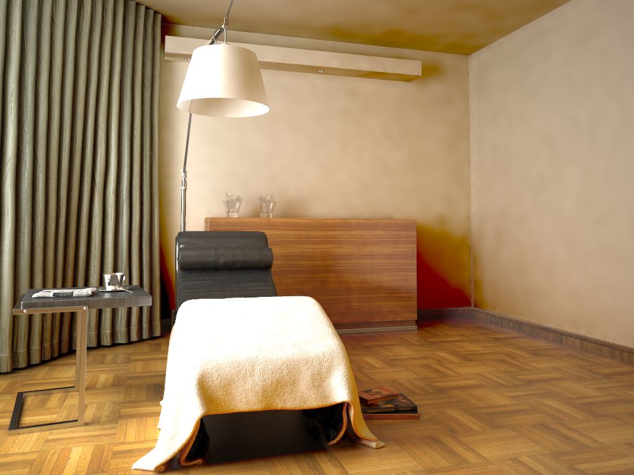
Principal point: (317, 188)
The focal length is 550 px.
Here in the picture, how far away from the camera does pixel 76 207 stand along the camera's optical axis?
3.55m

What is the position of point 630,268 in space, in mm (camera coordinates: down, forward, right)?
(501, 3402, 1951)

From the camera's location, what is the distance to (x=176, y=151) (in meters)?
4.41

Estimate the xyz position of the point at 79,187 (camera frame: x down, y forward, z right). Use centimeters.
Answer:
(0, 364, -158)

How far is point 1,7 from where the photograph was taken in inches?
122

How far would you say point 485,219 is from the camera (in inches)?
193

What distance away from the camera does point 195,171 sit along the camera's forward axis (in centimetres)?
444

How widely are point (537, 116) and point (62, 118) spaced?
11.3 feet

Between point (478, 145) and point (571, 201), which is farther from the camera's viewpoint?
point (478, 145)

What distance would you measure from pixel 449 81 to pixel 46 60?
3433 mm

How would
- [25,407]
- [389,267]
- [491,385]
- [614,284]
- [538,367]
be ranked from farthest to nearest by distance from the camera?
1. [389,267]
2. [614,284]
3. [538,367]
4. [491,385]
5. [25,407]

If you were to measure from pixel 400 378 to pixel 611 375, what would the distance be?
3.97ft

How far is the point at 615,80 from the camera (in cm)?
355

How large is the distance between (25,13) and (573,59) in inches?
143

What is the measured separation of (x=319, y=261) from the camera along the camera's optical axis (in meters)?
4.22

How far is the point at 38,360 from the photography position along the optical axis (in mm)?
3213

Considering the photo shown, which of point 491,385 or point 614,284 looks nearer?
point 491,385

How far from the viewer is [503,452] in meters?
2.03

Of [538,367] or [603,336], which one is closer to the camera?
[538,367]

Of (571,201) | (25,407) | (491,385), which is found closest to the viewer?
(25,407)

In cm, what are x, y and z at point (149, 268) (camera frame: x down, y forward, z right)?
(59, 399, -122)

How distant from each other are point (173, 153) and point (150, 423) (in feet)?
8.17

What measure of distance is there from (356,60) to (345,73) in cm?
17
